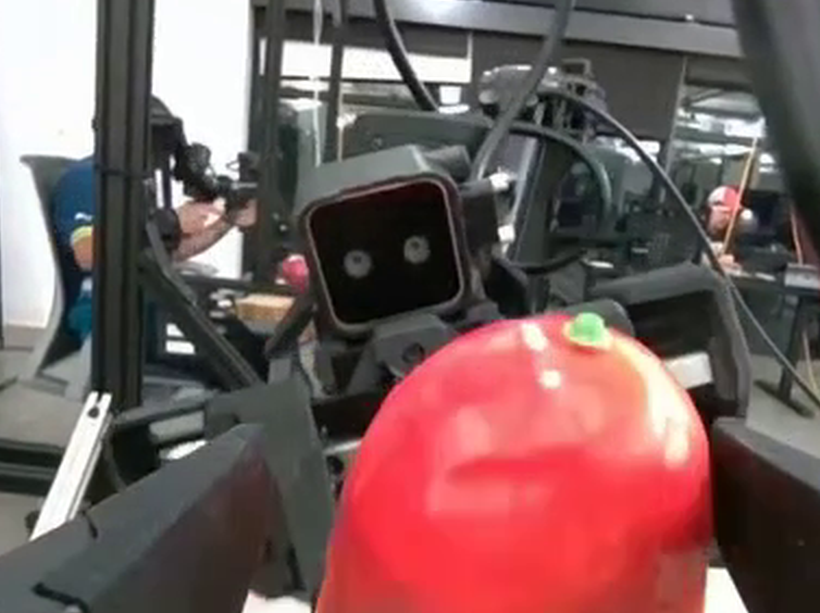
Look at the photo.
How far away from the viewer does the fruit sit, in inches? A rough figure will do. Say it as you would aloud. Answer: three inches
